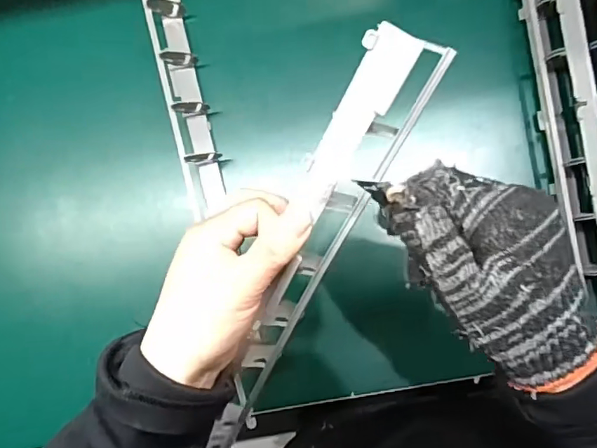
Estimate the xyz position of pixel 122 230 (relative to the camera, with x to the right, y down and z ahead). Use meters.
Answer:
(-0.168, 0.007, 0.485)

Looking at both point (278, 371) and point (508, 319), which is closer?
point (508, 319)

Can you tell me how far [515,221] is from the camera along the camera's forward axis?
21.7cm

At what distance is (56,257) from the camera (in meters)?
0.494

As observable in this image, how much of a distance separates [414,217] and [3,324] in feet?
1.449

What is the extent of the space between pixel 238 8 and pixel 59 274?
318 millimetres

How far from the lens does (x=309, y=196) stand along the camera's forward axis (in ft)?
0.865

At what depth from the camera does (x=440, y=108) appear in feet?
1.665

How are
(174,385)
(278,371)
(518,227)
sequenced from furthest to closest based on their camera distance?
1. (278,371)
2. (174,385)
3. (518,227)

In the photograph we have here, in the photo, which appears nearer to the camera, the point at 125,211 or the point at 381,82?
the point at 381,82

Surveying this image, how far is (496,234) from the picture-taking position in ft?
0.718

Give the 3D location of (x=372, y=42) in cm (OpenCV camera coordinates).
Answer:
(3.4, -8.2, 23.1)

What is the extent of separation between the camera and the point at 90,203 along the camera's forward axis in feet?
1.624

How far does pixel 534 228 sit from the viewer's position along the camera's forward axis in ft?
0.713

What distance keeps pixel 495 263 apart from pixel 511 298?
16 mm

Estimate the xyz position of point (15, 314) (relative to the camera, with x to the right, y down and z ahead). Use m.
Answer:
(-0.275, 0.088, 0.492)

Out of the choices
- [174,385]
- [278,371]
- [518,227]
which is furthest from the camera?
[278,371]

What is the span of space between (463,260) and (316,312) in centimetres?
25.1

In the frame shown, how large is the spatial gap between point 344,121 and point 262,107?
0.843ft

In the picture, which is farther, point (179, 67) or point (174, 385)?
point (179, 67)

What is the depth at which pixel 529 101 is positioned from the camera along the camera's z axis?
1.519 ft

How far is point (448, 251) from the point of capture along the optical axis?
0.741ft

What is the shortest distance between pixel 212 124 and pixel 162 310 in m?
0.257
